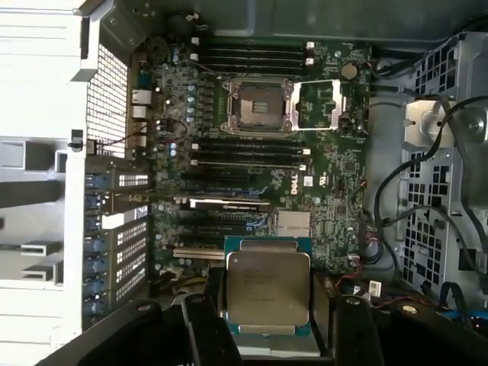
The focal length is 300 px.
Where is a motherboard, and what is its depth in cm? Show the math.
Pixel: (256, 145)
Endpoints: (148, 156), (364, 156)
Size in pixels = 364 − 148 = 216 px
True size ≈ 29.0 cm
Distance = focal length × true size / size in pixels = 300 × 29.0 / 216 = 40.3 cm
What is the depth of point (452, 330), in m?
0.094
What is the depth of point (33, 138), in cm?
43.0
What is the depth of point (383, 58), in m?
0.412
